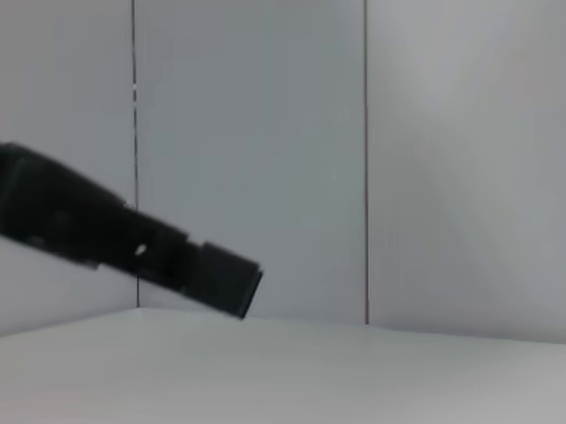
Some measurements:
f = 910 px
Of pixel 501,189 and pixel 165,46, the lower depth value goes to pixel 501,189.
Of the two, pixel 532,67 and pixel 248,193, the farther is pixel 248,193.
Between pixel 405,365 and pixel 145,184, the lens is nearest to pixel 405,365.
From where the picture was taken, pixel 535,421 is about 76.1 centimeters away.
